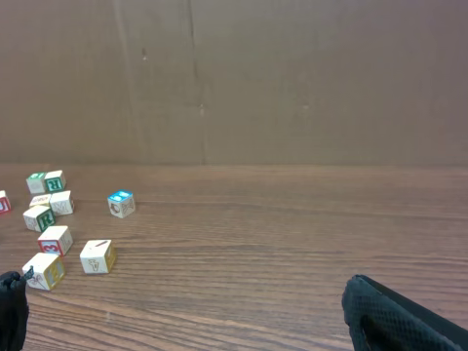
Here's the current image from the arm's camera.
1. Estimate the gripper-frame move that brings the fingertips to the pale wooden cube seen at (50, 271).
The gripper should go 167 mm left, 183 mm down and 213 mm forward.
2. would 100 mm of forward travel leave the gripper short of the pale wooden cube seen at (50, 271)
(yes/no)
yes
